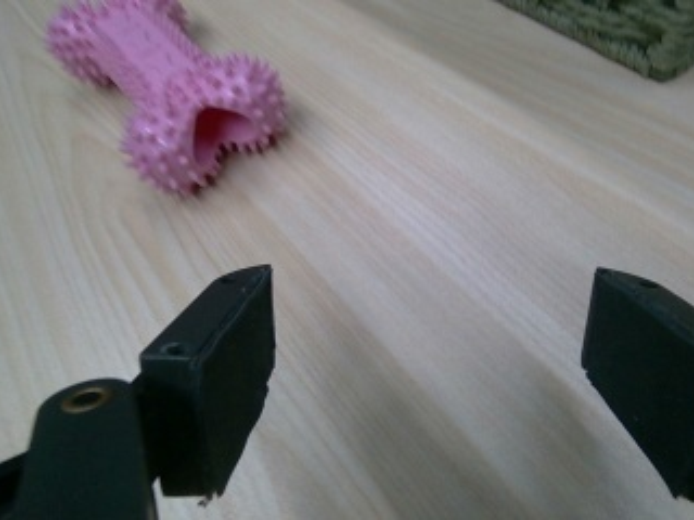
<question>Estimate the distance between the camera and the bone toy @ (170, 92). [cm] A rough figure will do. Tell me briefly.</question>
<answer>Estimated at 16 centimetres.</answer>
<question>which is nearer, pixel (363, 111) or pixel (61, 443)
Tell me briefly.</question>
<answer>Pixel (61, 443) is nearer the lens.</answer>
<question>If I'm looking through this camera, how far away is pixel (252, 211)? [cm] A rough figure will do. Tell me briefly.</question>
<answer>Depth: 17 centimetres.</answer>
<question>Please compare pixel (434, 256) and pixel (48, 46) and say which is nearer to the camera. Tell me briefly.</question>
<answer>The nearer one is pixel (434, 256).</answer>
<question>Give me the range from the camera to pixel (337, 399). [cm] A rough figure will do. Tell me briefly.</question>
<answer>About 13 centimetres.</answer>
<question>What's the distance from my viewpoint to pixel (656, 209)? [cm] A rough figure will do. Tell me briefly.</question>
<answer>Depth: 13 centimetres.</answer>
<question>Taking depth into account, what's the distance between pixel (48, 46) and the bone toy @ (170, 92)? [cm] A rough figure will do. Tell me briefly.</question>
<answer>The distance is about 8 centimetres.</answer>
